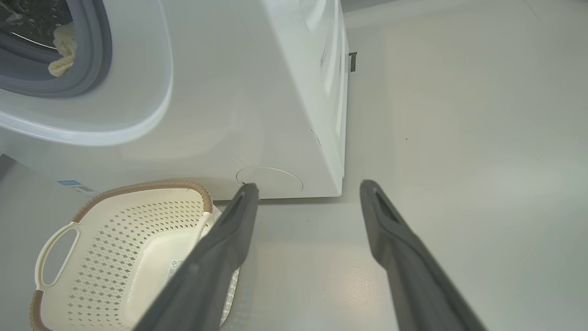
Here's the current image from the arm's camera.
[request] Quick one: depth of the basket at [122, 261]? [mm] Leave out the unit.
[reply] 470
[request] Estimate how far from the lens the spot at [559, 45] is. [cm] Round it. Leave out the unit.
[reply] 43
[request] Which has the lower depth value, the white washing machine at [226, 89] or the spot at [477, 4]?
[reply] white washing machine at [226, 89]
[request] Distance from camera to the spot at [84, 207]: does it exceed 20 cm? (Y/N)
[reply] Y.
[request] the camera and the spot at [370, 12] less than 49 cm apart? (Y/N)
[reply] N.
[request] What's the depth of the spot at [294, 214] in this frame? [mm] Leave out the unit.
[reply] 430
